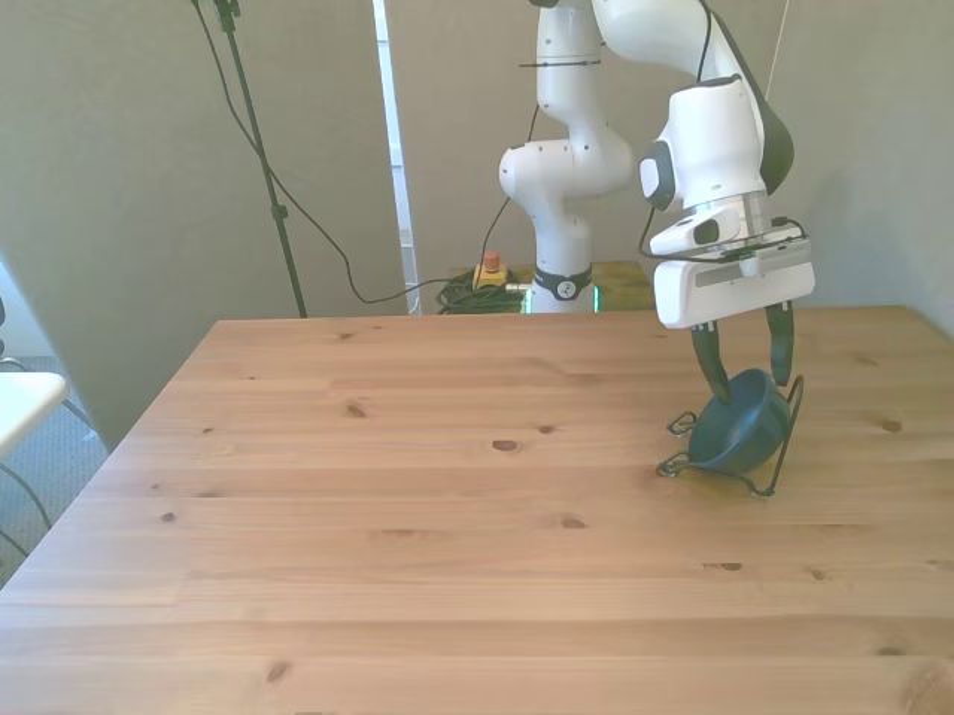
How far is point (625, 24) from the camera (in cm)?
73.8
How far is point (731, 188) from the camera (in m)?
0.610
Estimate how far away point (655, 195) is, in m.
0.705
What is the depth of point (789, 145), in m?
0.691
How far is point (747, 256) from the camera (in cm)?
64.3
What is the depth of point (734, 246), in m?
0.630
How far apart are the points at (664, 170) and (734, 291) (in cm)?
16.1
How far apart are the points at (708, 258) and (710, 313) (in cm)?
5.9
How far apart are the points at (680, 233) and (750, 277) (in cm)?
10.5
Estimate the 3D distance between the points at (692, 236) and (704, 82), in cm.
16.3
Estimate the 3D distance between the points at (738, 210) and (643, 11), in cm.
30.2
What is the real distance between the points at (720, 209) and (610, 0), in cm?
33.0
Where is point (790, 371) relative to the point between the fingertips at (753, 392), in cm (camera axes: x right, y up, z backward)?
4.4, 2.4, -0.3
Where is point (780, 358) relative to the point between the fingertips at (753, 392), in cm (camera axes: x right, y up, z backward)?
3.3, 3.9, -0.3
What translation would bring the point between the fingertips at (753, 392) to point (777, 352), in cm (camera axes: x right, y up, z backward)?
3.0, 4.6, -0.5
